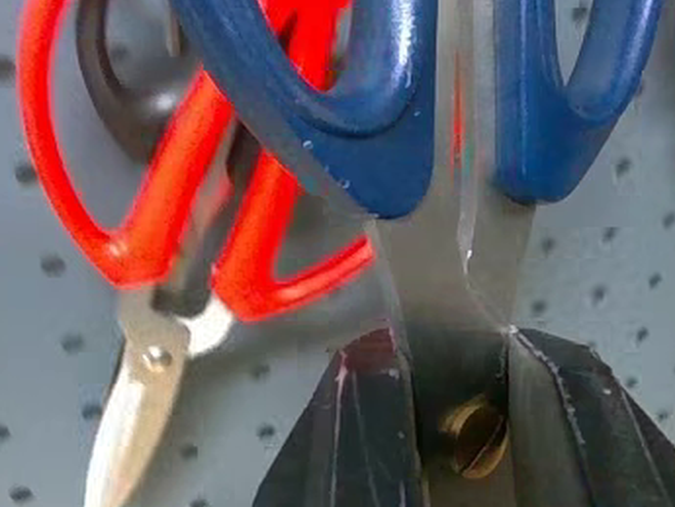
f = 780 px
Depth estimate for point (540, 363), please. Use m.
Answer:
About 0.089 m.
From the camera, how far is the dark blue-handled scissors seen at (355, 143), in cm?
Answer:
Roughly 7.8 cm.
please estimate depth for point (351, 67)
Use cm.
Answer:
Looks like 8.4 cm.
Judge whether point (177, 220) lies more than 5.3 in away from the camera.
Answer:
Yes
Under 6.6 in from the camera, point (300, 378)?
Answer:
No
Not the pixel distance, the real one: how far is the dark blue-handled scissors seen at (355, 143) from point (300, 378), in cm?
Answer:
approx 17.1 cm
